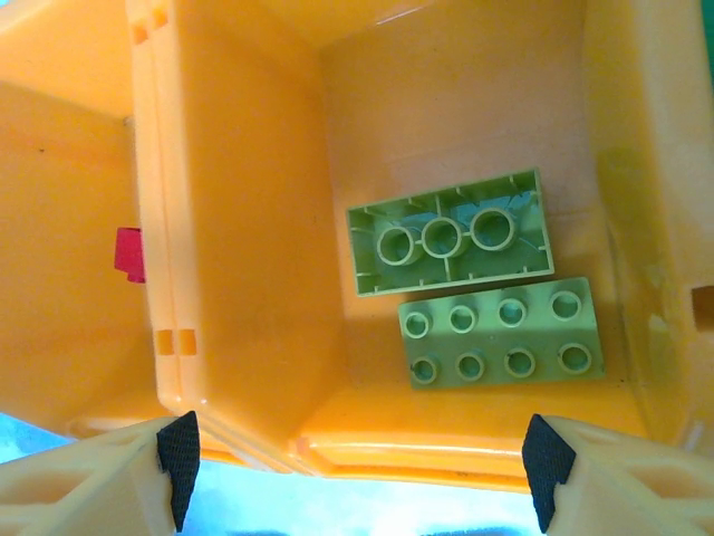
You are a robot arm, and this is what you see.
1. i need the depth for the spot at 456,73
Around 16.1 cm
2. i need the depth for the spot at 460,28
Around 16.0 cm
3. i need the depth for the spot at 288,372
Around 14.5 cm
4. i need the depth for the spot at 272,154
Around 15.0 cm
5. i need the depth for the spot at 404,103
Around 17.0 cm
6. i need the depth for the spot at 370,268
Around 15.6 cm
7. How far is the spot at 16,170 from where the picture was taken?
Around 18.8 cm
